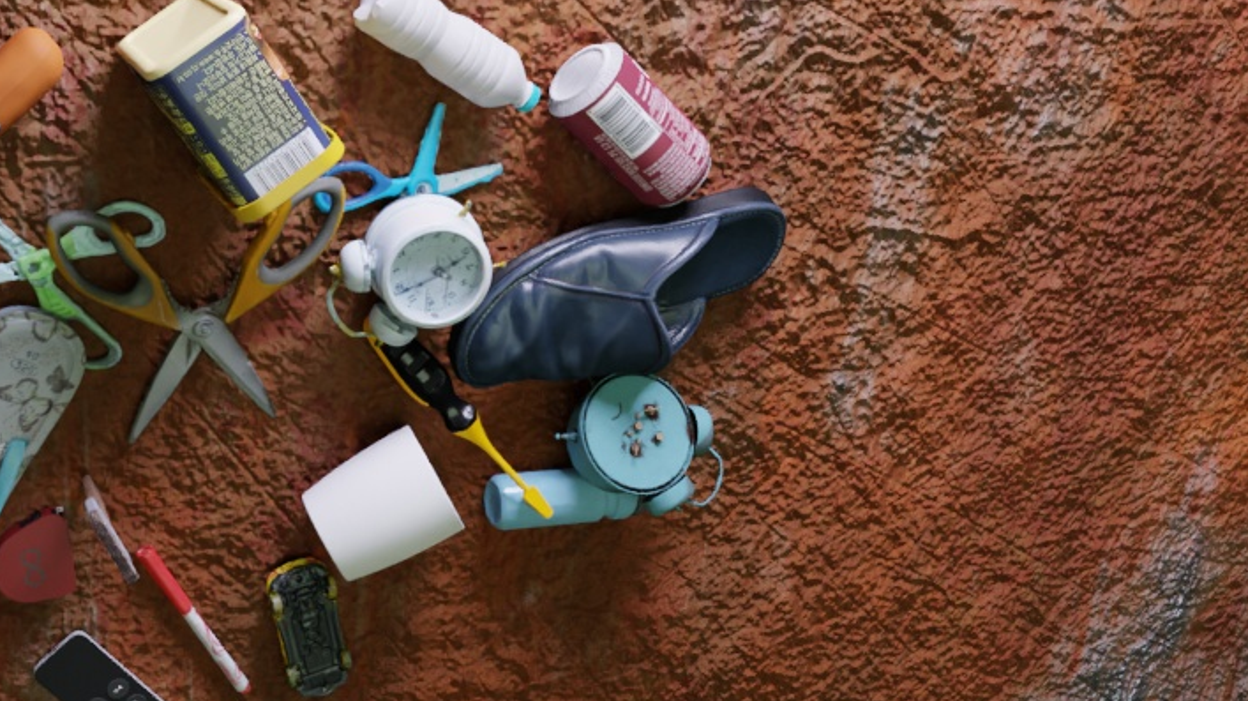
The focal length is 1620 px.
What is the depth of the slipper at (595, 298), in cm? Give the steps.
Edge pixels: (450, 338), (776, 257)
Actual size across the view ~ 23.2 cm
Size in pixels = sqrt((776 - 450)**2 + (338 - 257)**2) = 336 px
Distance = focal length * actual size / size in pixels = 1620 * 23.2 / 336 = 111.9 cm
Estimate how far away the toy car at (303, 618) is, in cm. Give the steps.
Edge pixels: (294, 558), (327, 694)
Actual size across the view ~ 10.0 cm
Size in pixels = sqrt((327 - 294)**2 + (694 - 558)**2) = 140 px
Distance = focal length * actual size / size in pixels = 1620 * 10.0 / 140 = 115.7 cm
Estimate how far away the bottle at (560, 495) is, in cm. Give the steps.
Edge pixels: (484, 512), (640, 498)
Actual size across the view ~ 11.5 cm
Size in pixels = sqrt((640 - 484)**2 + (512 - 498)**2) = 157 px
Distance = focal length * actual size / size in pixels = 1620 * 11.5 / 157 = 118.7 cm
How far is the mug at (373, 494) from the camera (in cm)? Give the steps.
Edge pixels: (319, 539), (438, 476)
Actual size across the view ~ 9.4 cm
Size in pixels = sqrt((438 - 319)**2 + (539 - 476)**2) = 135 px
Distance = focal length * actual size / size in pixels = 1620 * 9.4 / 135 = 112.8 cm
